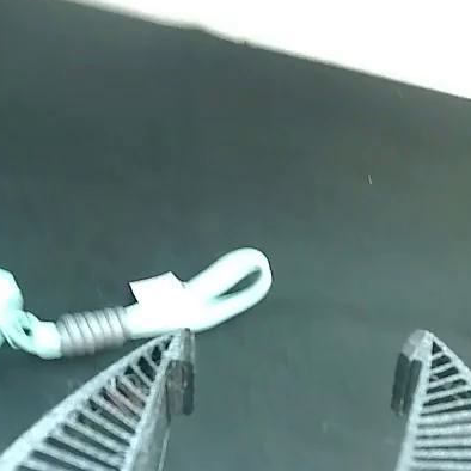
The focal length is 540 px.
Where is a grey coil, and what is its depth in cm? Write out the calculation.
Pixel: (92, 331)
Endpoints: (59, 337), (124, 326)
Size in pixels = sqrt((124 - 59)^2 + (337 - 326)^2) = 66 px
Actual size: about 3.4 cm
Depth = focal length * actual size / size in pixels = 540 * 3.4 / 66 = 27.8 cm
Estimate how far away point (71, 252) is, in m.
0.305
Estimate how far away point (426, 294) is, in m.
0.392
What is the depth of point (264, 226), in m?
0.366
